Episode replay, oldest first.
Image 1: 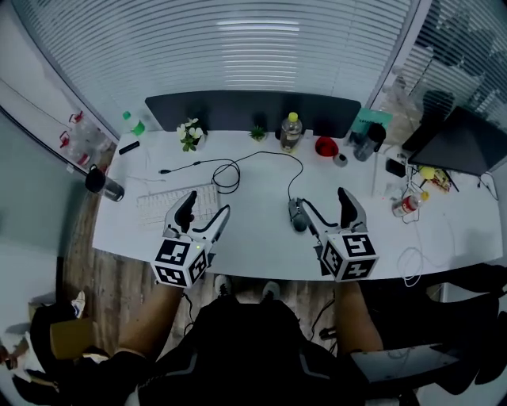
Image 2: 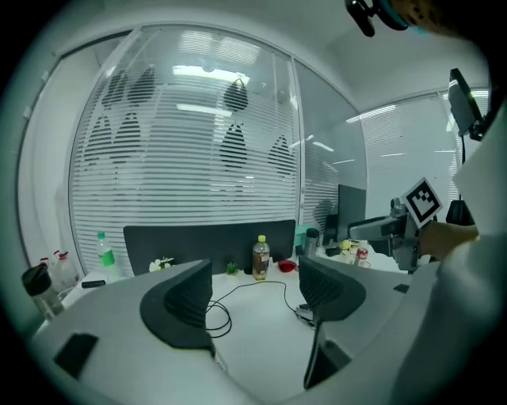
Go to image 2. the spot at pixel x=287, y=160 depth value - 659 mm.
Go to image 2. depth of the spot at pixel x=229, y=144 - 531 mm.
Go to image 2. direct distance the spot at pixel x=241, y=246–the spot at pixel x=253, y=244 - 62 mm.
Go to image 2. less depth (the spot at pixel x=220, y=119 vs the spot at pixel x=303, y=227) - The spot at pixel x=220, y=119.
